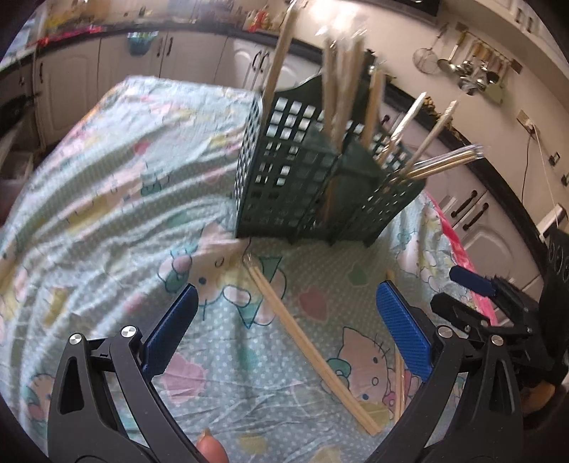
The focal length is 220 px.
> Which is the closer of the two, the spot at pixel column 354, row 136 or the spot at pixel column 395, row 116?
spot at pixel column 354, row 136
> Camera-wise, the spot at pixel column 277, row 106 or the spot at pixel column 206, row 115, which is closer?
spot at pixel column 277, row 106
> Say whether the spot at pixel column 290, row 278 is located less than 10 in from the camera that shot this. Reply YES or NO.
YES
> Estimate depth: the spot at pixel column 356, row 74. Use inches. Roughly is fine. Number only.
4
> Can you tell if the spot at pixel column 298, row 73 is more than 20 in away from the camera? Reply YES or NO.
YES
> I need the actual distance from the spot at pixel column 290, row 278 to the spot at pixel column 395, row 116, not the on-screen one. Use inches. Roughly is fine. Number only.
28
